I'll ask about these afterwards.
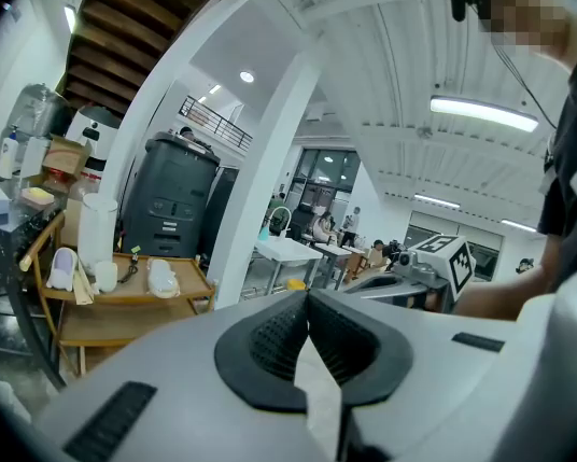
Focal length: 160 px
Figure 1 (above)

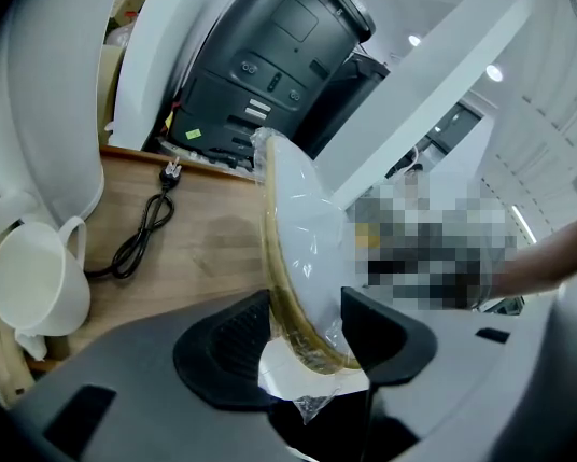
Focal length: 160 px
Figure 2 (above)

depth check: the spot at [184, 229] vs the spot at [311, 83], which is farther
The spot at [311, 83]
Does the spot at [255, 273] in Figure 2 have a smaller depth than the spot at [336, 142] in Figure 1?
Yep
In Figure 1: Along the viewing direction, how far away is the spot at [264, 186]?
Roughly 1.2 m
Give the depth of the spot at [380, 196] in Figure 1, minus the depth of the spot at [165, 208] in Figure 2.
4.4 m
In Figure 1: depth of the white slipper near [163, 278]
Roughly 0.6 m
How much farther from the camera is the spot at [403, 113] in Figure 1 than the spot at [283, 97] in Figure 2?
1.0 m
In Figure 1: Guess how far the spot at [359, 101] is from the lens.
Roughly 1.8 m
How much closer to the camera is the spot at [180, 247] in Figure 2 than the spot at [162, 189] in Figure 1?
0.8 m
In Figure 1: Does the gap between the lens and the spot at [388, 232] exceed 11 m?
Nope
